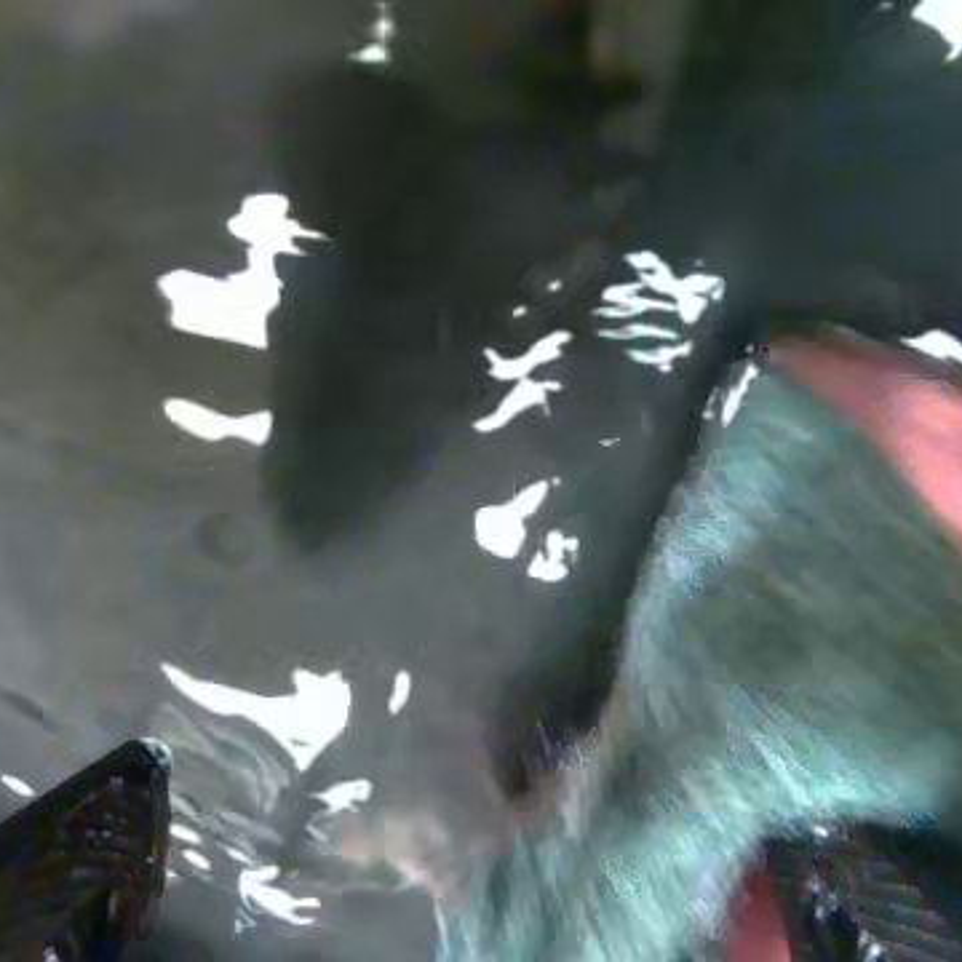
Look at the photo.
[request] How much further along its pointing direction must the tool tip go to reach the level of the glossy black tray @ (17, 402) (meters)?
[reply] Around 0.028 meters
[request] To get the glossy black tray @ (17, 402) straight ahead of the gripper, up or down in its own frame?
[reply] Up
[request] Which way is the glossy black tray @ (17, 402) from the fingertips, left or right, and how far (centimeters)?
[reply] Left: 5.5 centimeters
